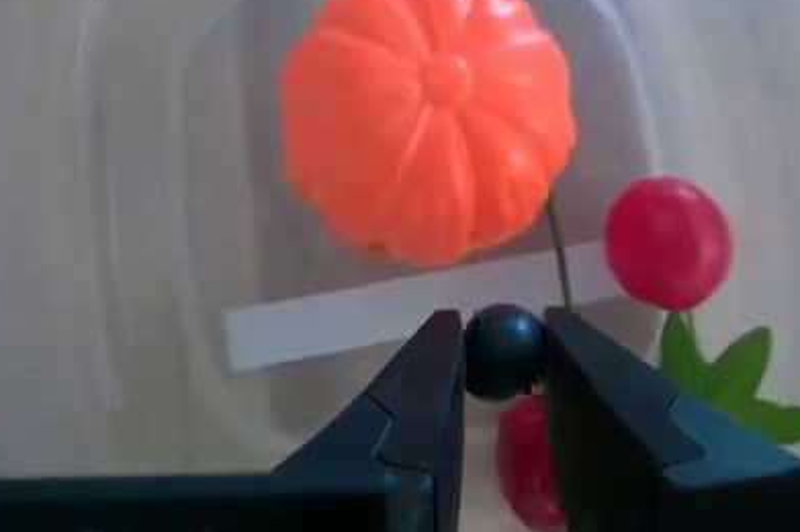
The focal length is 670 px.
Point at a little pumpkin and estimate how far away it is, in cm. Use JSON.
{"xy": [428, 111], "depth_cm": 10.6}
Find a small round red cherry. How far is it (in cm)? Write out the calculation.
Pixel: (668, 240)
Endpoints: (669, 176), (669, 309)
Apparent size = 309 - 176 = 133 px
Actual size: about 2.7 cm
Distance from the camera = focal length * actual size / apparent size = 670 * 2.7 / 133 = 13.6 cm
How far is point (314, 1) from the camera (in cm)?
14.6
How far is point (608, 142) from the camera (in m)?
0.152
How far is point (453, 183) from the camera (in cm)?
10.8
